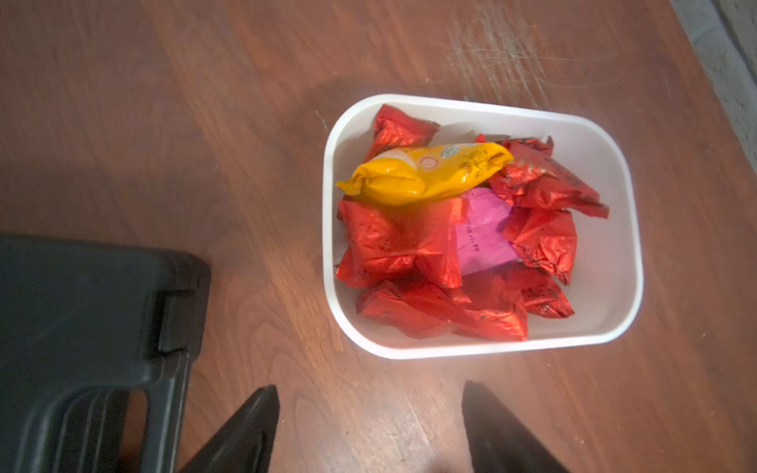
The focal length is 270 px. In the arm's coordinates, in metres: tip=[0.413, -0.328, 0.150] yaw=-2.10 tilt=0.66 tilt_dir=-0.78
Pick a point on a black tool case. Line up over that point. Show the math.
Black tool case: at (82, 327)
Where the gripper would land: (342, 335)
Offset right in the picture ≈ -0.141 m
Offset up in the picture ≈ 0.017 m
Picture right, in the arm's axes = (cos(yaw), sin(yaw)) = (cos(-2.10), sin(-2.10)) = (-0.505, -0.863)
Picture up, in the arm's axes = (-sin(yaw), cos(yaw)) = (0.863, -0.505)
Move = offset right * picture right + offset up * picture up = -0.141 * (-0.505, -0.863) + 0.017 * (0.863, -0.505) = (0.086, 0.113) m
Target = tip + move = (0.413, -0.328) + (0.086, 0.113) = (0.499, -0.215) m
Distance to move = sqrt(0.086^2 + 0.113^2) = 0.142 m
Lined up before moving (within 0.02 m)? 0.142 >= 0.02, so no
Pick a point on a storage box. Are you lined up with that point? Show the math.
Storage box: at (492, 350)
Where the gripper would land: (342, 335)
Offset right in the picture ≈ 0.094 m
Offset up in the picture ≈ -0.002 m
Picture right, in the arm's axes = (cos(yaw), sin(yaw)) = (cos(-2.10), sin(-2.10)) = (-0.505, -0.863)
Picture up, in the arm's axes = (-sin(yaw), cos(yaw)) = (0.863, -0.505)
Move = offset right * picture right + offset up * picture up = 0.094 * (-0.505, -0.863) + (-0.002) * (0.863, -0.505) = (-0.049, -0.080) m
Target = tip + move = (0.413, -0.328) + (-0.049, -0.080) = (0.364, -0.408) m
Distance to move = sqrt((-0.049)^2 + (-0.080)^2) = 0.094 m
Lined up (within 0.02 m)? 0.094 >= 0.02, so no
